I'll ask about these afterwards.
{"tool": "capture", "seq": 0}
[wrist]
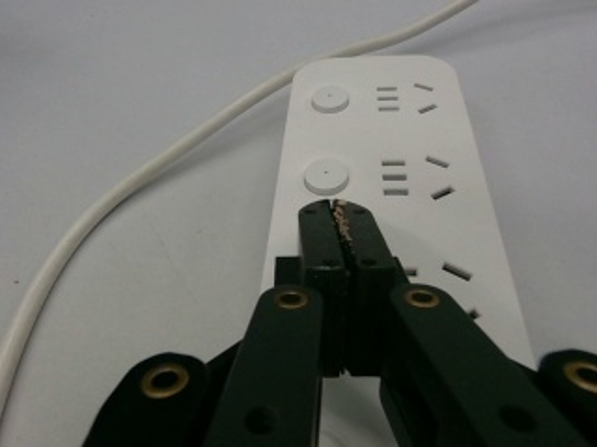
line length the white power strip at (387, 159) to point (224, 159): 3.3 in
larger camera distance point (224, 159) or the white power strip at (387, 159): point (224, 159)
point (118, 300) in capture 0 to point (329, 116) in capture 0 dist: 4.1 in
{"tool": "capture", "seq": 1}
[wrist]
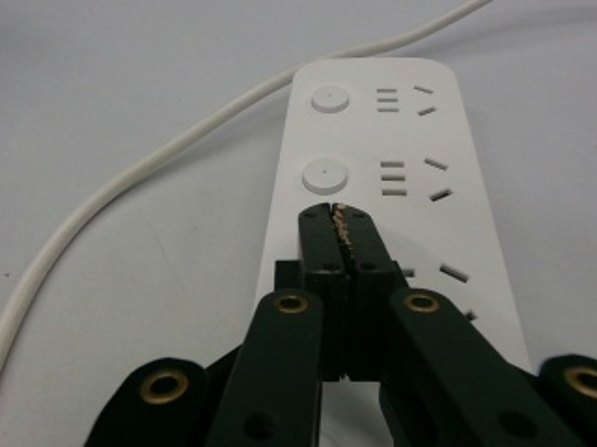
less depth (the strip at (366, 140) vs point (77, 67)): the strip at (366, 140)
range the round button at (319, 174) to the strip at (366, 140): 1.0 in
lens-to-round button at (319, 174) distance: 5.2 in
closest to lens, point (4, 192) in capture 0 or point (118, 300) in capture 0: point (118, 300) in capture 0
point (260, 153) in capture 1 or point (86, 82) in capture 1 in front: point (260, 153) in capture 1
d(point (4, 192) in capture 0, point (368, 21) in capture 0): 9.1 in
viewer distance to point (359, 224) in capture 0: 3.6 in
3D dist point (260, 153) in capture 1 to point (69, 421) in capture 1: 4.9 in
